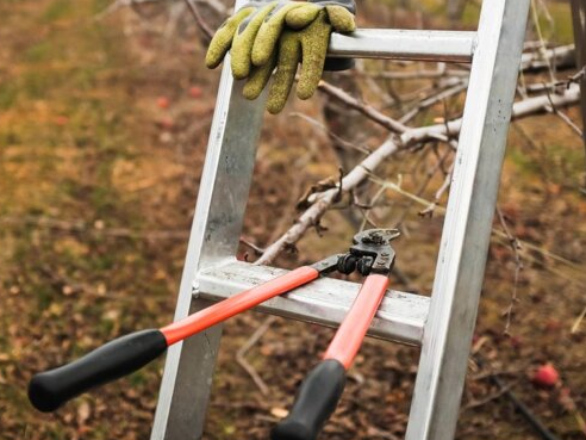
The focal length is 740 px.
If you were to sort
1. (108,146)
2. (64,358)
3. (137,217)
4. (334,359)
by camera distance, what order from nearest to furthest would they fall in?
(334,359), (64,358), (137,217), (108,146)

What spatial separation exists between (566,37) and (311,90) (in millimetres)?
7736

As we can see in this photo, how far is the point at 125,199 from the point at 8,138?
165cm

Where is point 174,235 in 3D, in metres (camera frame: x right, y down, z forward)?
(-0.80, 0.10, 4.98)

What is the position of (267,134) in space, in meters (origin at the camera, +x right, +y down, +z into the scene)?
(-0.25, -0.83, 7.14)

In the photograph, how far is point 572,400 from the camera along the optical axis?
334cm

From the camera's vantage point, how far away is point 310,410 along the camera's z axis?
3.18 feet

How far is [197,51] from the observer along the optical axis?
10.4m

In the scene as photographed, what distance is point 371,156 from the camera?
2.18 meters

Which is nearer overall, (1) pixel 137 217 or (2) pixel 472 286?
(2) pixel 472 286

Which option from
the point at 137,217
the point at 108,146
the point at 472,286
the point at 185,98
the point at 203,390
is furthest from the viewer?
the point at 185,98

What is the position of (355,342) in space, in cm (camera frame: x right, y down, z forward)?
(10, 19, 112)

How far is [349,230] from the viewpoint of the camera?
17.4 ft

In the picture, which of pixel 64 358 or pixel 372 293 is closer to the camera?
pixel 372 293

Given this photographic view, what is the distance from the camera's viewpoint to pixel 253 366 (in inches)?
144

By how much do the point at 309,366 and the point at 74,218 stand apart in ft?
7.35

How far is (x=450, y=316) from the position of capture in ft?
3.96

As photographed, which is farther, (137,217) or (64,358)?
(137,217)

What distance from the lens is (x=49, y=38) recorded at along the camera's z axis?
37.2 feet

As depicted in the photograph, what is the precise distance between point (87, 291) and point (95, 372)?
10.4 feet

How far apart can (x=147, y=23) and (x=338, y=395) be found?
36.4ft

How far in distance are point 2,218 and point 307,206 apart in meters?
3.32

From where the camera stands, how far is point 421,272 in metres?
4.63
